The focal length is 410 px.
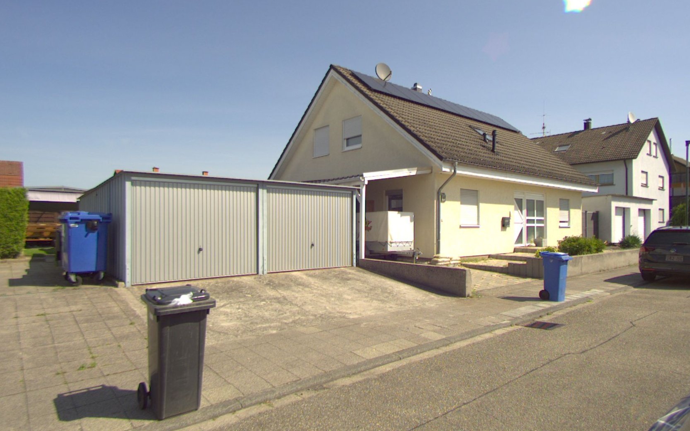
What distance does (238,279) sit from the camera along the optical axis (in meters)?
8.59

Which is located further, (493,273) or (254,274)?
(493,273)

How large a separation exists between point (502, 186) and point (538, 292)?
7.42m

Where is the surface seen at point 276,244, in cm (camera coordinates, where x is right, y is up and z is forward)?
(-158, -64, 947)

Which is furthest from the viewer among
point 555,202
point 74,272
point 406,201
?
point 555,202

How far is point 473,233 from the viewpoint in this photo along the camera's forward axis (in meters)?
14.5

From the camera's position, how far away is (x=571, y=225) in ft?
64.1

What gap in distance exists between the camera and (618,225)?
867 inches

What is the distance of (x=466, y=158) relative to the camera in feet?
43.2

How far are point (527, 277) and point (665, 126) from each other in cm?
3451

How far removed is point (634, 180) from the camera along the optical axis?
32.3 m

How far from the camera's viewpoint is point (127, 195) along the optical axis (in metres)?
7.46

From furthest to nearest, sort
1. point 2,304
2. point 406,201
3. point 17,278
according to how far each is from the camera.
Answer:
point 406,201 → point 17,278 → point 2,304

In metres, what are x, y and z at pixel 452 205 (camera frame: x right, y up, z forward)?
(3.55, 0.30, 13.73)

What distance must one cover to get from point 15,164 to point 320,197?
4969 centimetres

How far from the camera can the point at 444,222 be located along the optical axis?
44.1 feet

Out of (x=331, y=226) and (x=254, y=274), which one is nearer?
(x=254, y=274)

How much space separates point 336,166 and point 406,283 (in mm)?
8685

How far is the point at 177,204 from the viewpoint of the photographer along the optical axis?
807 cm

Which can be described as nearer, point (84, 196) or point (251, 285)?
point (251, 285)

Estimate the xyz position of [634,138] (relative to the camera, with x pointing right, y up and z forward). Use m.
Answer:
(23.49, 6.00, 33.86)

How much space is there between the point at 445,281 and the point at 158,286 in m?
5.74

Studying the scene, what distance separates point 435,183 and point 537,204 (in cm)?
695
